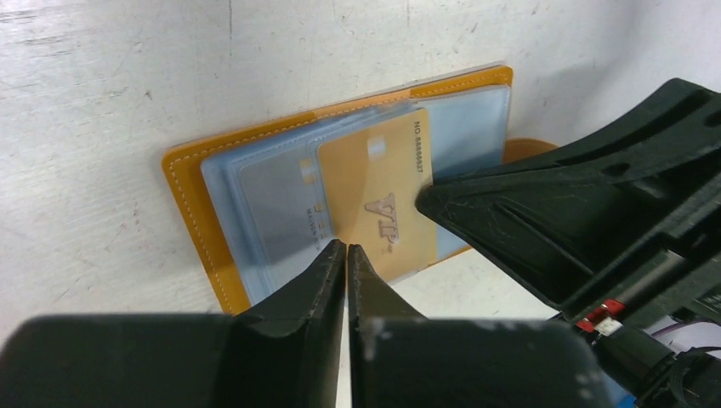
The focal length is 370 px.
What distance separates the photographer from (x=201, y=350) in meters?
0.031

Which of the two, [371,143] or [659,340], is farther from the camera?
[659,340]

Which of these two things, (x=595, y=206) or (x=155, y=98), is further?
(x=595, y=206)

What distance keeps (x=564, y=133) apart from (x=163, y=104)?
0.219m

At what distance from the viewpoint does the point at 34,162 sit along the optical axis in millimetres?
111

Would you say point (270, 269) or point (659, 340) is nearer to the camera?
point (270, 269)

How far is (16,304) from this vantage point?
127mm

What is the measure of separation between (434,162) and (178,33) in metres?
0.118

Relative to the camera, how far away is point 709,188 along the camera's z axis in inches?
4.97

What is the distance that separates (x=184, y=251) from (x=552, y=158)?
162 mm

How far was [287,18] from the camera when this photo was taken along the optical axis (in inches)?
4.93

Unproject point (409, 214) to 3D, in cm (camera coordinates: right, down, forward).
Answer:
(2.5, 0.3, 18.1)

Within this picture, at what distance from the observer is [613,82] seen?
22.6 centimetres

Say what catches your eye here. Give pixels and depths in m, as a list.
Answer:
- gold credit card marked VIP (374, 195): 0.166 m
- pale grey card (271, 204): 0.143 m

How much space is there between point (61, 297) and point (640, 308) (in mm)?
223

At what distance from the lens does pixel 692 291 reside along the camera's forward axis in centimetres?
13.8

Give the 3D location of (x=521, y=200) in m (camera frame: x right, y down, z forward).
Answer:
(0.072, -0.004, 0.162)

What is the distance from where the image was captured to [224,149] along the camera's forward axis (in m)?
0.133
